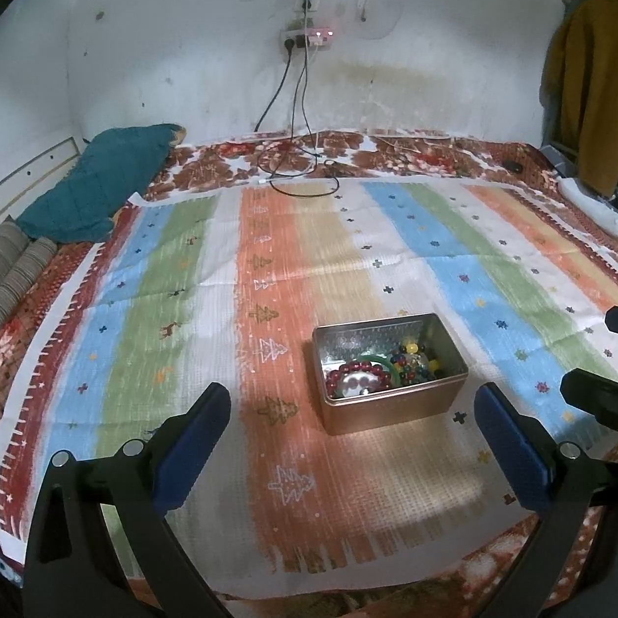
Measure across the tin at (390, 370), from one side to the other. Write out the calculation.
True span ≈ 11.4 cm
Edge pixels: (383, 319), (398, 423)
Span in pixels = √((398 - 383)² + (423 - 319)²) = 105 px
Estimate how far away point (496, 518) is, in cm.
20.5
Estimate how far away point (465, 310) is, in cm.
43.9
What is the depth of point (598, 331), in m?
0.416
